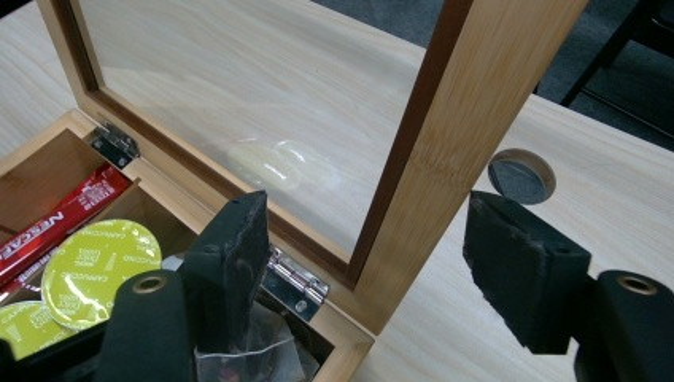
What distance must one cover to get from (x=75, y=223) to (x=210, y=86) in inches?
5.37

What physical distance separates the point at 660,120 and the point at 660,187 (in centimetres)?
110.5

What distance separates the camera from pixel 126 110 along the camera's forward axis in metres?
0.193

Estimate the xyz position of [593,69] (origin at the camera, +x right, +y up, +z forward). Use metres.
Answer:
(0.625, 0.294, 0.832)

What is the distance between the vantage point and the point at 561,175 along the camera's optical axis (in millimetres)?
263

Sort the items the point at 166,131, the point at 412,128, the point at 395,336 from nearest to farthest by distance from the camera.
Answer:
1. the point at 412,128
2. the point at 166,131
3. the point at 395,336

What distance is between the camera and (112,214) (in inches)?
7.22

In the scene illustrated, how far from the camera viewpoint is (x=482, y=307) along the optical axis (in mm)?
220

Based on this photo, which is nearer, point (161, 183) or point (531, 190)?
point (161, 183)

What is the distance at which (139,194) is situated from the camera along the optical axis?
0.631 ft

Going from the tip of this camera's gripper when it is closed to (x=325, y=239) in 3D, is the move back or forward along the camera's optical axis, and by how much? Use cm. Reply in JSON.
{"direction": "forward", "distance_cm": 3.7}

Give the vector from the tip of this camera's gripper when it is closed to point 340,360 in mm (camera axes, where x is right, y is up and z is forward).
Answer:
(-7, -64, 30)

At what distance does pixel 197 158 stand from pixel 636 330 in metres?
0.171

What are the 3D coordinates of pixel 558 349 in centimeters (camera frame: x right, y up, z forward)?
(4.3, -3.1, 6.7)

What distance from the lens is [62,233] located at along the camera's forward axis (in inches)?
7.70

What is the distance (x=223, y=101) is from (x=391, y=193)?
0.206m

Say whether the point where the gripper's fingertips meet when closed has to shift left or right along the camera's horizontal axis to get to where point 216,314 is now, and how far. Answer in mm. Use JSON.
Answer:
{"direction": "left", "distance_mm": 32}

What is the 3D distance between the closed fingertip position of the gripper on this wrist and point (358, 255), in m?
0.025

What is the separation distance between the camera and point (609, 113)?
41.64 inches

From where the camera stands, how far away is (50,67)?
1.131ft

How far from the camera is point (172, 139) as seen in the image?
0.180m

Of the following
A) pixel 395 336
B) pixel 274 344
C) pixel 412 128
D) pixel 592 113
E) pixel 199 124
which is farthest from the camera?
pixel 592 113

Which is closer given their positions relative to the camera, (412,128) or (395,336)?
(412,128)

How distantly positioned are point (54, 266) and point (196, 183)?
76mm

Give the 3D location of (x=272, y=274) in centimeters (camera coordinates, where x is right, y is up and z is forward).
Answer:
(-3.0, -4.0, 16.3)

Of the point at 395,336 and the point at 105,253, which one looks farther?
the point at 395,336

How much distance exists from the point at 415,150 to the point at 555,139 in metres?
0.247
